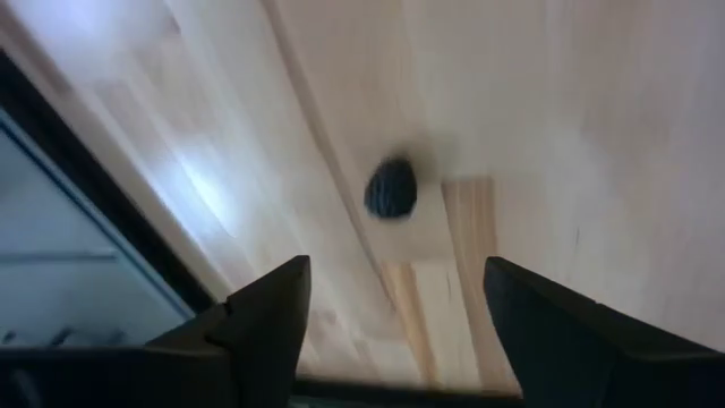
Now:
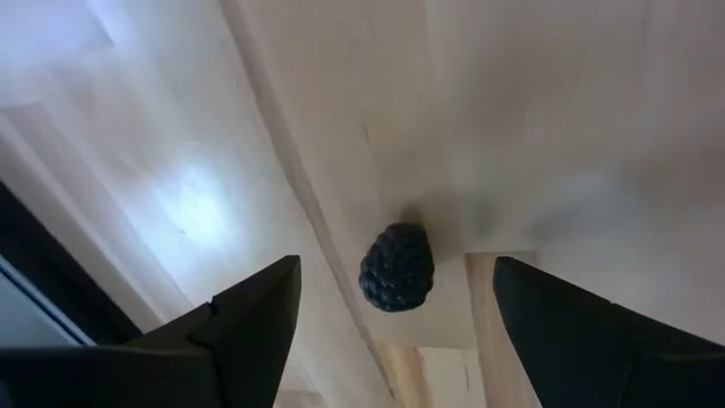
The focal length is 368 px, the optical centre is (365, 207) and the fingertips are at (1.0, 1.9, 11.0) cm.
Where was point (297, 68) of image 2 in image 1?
[317, 46]
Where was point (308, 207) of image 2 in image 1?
[325, 152]
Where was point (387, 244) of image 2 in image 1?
[383, 173]
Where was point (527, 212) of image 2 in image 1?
[485, 144]
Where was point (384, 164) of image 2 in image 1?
[379, 111]
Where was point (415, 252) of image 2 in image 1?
[404, 176]
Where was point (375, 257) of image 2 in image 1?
[375, 182]
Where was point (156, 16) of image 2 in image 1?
[216, 13]
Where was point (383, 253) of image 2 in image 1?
[381, 178]
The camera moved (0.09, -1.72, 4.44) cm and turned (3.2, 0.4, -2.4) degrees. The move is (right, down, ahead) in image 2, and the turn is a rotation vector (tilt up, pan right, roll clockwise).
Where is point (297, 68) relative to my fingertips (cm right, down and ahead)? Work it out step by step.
Same point in image 1: (317, 46)
Lens distortion: small
Without the rotation = (317, 46) rotated by (-3.2, -0.4, 2.4) degrees = (322, 68)
Disparity in x = 322 − 297 = 25 px
Pixels from centre = 322 − 365 = -43 px
Depth = (focal length × move right − pixels from centre × move ahead) ÷ disparity = (368 × 0.09 − (-43) × 4.44) ÷ 25 = (33.12 − (-190.92)) ÷ 25 = 224.04 ÷ 25 = 9.0 cm
Right of the camera = (x − centre x) × depth ÷ focal length = (297 − 365) × 9.0 ÷ 368 = -1.7 cm
Down from the camera = (y − centre y) × depth ÷ focal length = (68 − 207) × 9.0 ÷ 368 = -3.4 cm
From the fingertips = (right, down, depth) − fingertips = (-1.7, -3.4, 9.0) − (1.0, 1.9, 11.0) = (-2.7, -5.3, -2.0) cm
Between the fingers? no
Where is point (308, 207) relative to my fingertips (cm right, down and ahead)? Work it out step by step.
Same point in image 1: (325, 152)
Lens distortion: small
Without the rotation = (325, 152) rotated by (-3.2, -0.4, 2.4) degrees = (325, 171)
Disparity in y = 171 − 207 = -36 px
Pixels from centre = 171 − 207 = -36 px
Depth = (focal length × move down − pixels from centre × move ahead) ÷ disparity = (368 × (-1.72) − (-36) × 4.44) ÷ (-36) = (-632.96 − (-159.84)) ÷ (-36) = -473.12 ÷ (-36) = 13.1 cm
Right of the camera = (x − centre x) × depth ÷ focal length = (308 − 365) × 13.1 ÷ 368 = -2.0 cm
Down from the camera = (y − centre y) × depth ÷ focal length = (207 − 207) × 13.1 ÷ 368 = 0.0 cm
From the fingertips = (right, down, depth) − fingertips = (-2.0, 0.0, 13.1) − (1.0, 1.9, 11.0) = (-3.0, -1.9, 2.1) cm
Between the fingers? no
